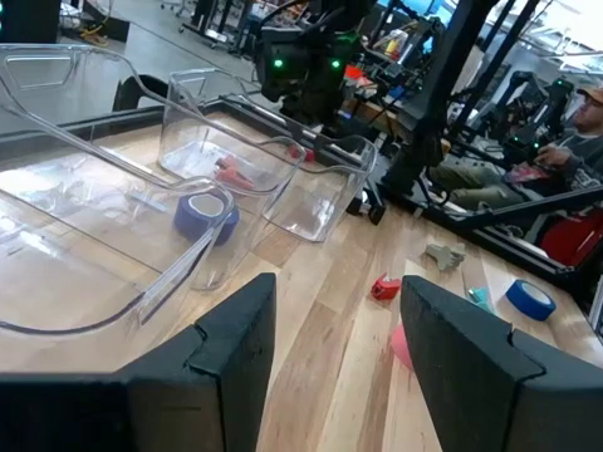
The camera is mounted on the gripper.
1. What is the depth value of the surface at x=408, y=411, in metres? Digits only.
0.324
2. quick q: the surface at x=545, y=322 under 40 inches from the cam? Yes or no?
yes
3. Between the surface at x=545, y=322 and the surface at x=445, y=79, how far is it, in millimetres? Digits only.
398
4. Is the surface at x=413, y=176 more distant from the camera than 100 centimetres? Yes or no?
no
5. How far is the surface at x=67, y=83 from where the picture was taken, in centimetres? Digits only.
41.5
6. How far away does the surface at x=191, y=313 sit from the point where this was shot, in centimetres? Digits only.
32.0
